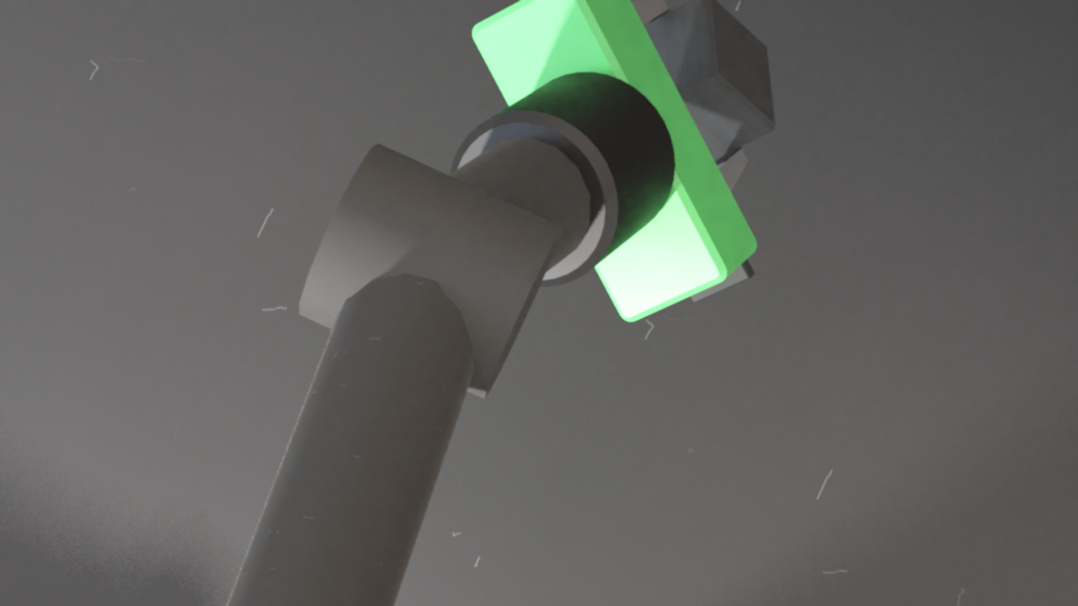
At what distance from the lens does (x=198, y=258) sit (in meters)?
1.194

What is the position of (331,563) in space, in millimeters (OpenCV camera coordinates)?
(-51, 65, 675)

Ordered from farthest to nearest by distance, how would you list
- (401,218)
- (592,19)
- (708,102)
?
(708,102)
(592,19)
(401,218)

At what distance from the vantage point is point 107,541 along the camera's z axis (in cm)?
118.4

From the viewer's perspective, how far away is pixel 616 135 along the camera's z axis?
32.17 inches

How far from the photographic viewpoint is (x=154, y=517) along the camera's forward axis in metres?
1.185

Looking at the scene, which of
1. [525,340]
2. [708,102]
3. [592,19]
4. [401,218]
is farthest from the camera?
[525,340]

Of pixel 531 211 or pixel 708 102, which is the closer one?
pixel 531 211

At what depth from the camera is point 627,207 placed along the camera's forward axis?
2.673 ft

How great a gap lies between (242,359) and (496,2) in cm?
19.3

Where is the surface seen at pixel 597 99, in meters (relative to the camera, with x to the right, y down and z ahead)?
(0.018, -0.062, 0.828)

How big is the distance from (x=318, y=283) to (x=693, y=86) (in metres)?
0.229

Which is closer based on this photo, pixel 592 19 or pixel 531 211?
pixel 531 211

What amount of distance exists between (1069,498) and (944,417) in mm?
64

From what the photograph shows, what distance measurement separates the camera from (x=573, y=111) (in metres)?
0.813

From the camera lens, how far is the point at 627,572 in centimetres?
118.3

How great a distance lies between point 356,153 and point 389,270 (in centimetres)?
47.5

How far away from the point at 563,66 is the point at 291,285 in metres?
0.361

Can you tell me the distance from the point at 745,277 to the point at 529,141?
0.121 meters

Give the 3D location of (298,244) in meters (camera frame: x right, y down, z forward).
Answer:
(-0.105, -0.026, 1.195)

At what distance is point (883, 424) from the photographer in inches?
46.76

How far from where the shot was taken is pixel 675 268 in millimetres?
865

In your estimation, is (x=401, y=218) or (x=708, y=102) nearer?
(x=401, y=218)
